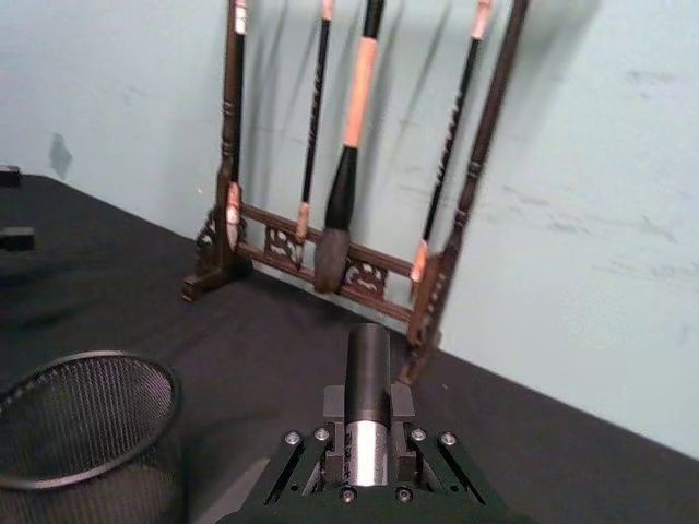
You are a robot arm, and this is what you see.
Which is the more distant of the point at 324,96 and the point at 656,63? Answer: The point at 324,96
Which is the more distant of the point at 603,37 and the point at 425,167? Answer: The point at 425,167
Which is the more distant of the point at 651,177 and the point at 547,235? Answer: The point at 547,235
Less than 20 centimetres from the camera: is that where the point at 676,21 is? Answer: No
